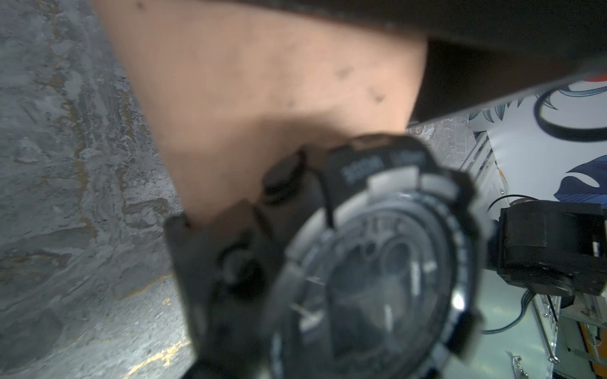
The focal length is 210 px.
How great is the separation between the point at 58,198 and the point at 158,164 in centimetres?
5.3

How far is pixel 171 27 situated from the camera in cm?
5.2

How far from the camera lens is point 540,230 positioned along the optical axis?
24.1 centimetres

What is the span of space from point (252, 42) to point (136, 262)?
151 mm

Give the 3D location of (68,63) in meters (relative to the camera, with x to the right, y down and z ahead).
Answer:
(-0.143, -0.068, 0.131)

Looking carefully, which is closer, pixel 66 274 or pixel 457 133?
pixel 66 274

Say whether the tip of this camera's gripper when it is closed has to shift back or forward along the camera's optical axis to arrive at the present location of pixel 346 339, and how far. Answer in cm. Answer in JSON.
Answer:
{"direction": "back", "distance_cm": 3.0}

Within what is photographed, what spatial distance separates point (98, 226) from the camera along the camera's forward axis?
0.130 metres

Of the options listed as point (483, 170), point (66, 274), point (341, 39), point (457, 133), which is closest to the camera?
point (341, 39)

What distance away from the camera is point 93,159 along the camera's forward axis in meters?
0.132

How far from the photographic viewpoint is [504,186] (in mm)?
492

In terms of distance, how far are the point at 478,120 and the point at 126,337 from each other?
25.10 inches

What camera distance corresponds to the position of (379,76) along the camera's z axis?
6.0 cm

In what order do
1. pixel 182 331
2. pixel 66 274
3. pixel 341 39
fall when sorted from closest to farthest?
pixel 341 39 < pixel 66 274 < pixel 182 331

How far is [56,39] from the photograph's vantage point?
129mm

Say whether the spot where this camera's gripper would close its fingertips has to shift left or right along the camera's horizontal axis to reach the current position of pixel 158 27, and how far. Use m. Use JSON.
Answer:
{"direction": "left", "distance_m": 0.035}

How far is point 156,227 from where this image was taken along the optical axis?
14.5cm

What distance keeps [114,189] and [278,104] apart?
0.455 feet

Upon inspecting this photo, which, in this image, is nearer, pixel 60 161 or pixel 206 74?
pixel 206 74

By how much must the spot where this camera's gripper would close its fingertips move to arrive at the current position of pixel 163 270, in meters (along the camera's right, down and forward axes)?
(-0.093, 0.008, 0.050)

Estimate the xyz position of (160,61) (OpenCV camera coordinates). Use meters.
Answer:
(-0.036, -0.029, 0.055)

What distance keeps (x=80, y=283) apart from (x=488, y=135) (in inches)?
26.68

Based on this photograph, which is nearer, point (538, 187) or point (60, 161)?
point (60, 161)

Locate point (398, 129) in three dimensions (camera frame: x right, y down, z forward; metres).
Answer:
(0.032, -0.015, 0.068)

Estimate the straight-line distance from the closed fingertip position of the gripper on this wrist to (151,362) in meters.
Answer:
0.120

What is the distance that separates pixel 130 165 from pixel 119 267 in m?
0.061

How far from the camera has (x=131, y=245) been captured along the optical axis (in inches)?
5.42
